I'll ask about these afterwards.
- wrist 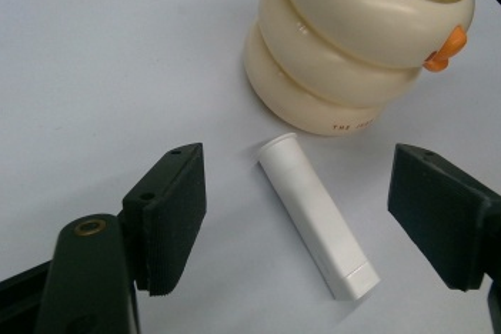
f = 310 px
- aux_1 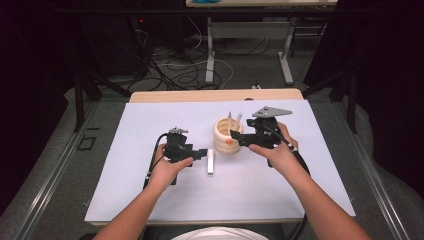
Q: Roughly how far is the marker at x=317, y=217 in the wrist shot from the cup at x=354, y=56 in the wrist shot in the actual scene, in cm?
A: 7.8 centimeters
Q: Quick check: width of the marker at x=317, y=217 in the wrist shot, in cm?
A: 2.3 centimeters
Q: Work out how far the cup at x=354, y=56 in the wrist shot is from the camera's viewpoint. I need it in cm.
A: 14.2 centimeters
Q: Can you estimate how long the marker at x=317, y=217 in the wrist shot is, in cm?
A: 8.7 centimeters
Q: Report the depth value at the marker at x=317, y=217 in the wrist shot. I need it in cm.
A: 15.3 centimeters
